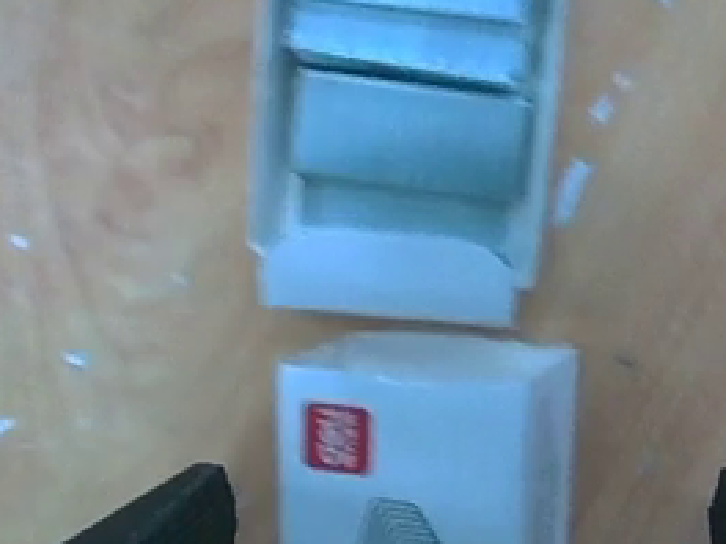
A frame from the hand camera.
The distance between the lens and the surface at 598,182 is 5.7 in.
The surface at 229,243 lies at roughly 6.0 in from the camera.
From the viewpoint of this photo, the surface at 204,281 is 6.0 in away.
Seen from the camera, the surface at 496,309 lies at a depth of 5.3 in.
